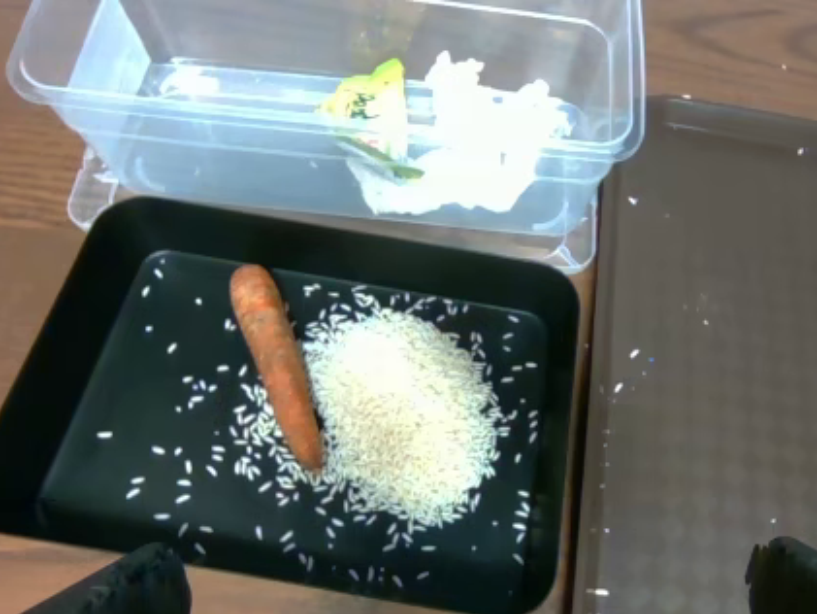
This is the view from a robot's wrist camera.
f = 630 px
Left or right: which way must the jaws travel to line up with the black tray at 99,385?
left
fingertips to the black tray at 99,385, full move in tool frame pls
0.198 m left, then 0.096 m down, then 0.227 m forward
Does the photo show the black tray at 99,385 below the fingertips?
no
